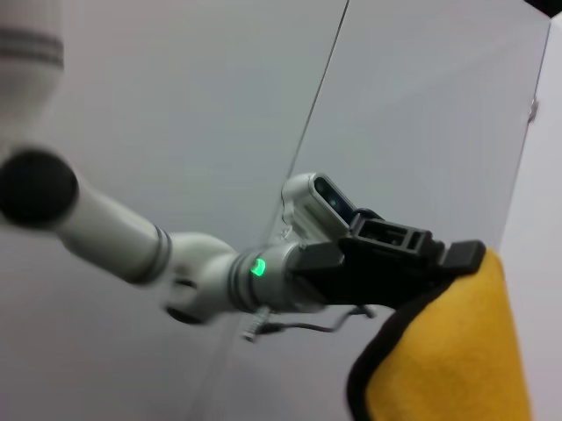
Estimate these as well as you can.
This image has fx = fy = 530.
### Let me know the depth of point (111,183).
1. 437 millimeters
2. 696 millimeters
2.

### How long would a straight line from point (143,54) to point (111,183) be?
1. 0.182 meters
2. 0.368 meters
1.

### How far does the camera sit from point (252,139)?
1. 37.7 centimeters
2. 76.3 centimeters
2.

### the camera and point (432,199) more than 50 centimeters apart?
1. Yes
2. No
1.

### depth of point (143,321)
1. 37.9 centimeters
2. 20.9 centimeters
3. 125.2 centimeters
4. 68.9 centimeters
4.

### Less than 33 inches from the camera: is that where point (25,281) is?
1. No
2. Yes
2.

